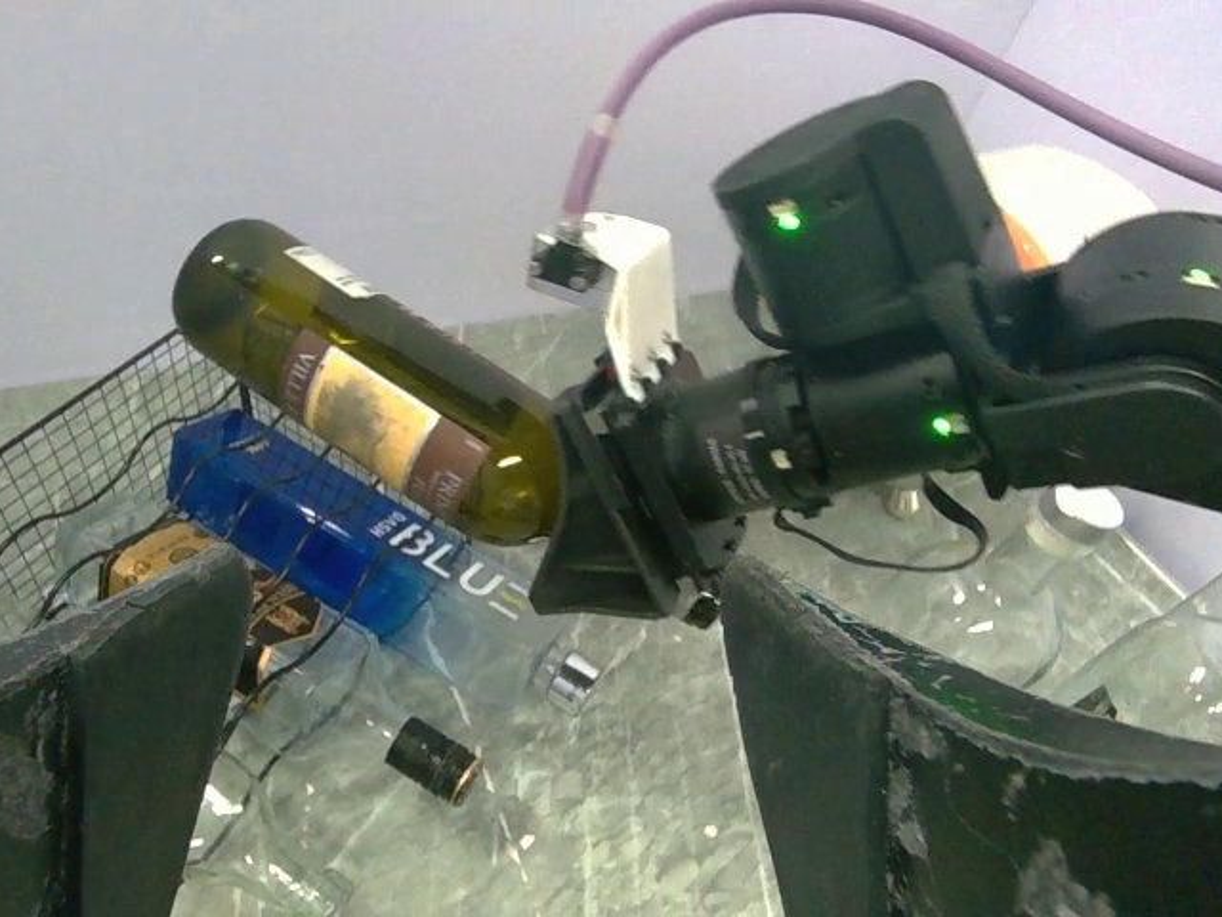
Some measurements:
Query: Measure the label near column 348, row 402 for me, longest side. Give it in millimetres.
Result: 100
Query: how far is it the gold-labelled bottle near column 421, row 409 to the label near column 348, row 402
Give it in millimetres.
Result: 33
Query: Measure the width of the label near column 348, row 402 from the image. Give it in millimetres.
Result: 38
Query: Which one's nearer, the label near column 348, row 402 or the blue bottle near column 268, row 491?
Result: label
